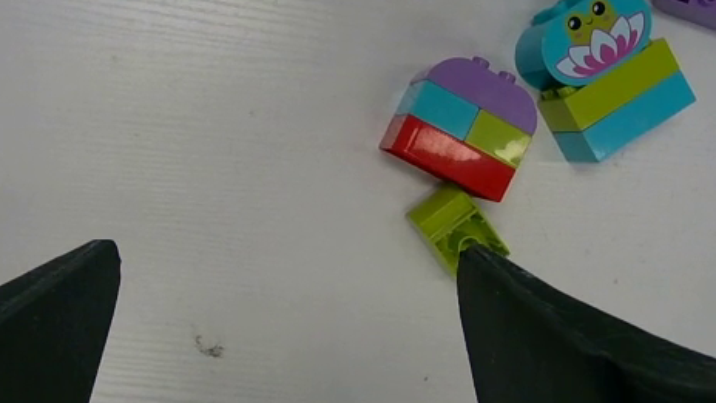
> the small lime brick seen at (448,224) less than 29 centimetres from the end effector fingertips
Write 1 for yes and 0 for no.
1
